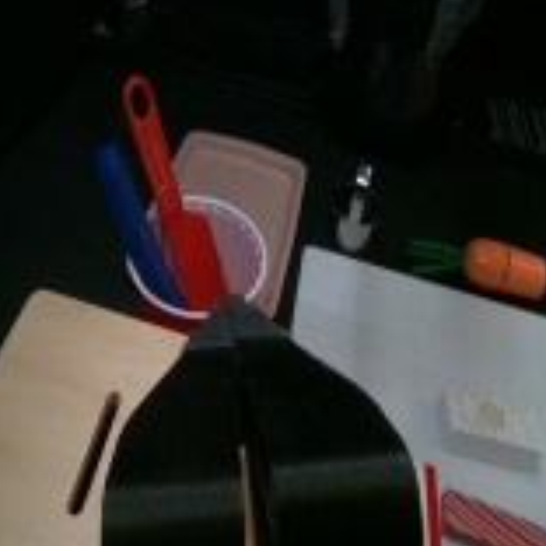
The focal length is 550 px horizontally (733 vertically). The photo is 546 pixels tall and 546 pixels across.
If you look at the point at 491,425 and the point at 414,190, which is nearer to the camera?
the point at 491,425

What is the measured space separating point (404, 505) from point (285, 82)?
748 mm

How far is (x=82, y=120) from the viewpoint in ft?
2.19

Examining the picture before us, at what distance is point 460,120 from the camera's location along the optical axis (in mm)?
794

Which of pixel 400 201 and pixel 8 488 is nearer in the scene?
pixel 8 488

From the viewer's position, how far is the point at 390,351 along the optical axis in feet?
1.75

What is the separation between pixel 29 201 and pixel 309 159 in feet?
1.10

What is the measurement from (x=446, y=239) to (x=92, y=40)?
0.53 metres

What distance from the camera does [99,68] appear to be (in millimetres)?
747

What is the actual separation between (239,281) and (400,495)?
383mm

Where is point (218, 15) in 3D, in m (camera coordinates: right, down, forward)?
(-0.089, -0.315, 0.880)

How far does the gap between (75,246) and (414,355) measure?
1.128 feet

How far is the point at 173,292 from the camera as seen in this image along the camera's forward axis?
0.41 m

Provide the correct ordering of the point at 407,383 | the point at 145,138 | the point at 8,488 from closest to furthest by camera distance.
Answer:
1. the point at 8,488
2. the point at 145,138
3. the point at 407,383

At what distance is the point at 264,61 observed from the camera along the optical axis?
0.82m

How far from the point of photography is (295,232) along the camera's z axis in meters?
0.61

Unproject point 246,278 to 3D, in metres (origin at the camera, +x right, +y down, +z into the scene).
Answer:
(-0.022, 0.003, 0.445)

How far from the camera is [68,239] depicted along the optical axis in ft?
1.80

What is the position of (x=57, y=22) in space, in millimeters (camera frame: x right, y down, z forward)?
(-283, -247, 688)

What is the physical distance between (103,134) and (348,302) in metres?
0.34

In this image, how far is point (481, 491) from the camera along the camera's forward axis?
463 mm

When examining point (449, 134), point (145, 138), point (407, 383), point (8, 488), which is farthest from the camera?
point (449, 134)

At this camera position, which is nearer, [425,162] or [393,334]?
[393,334]
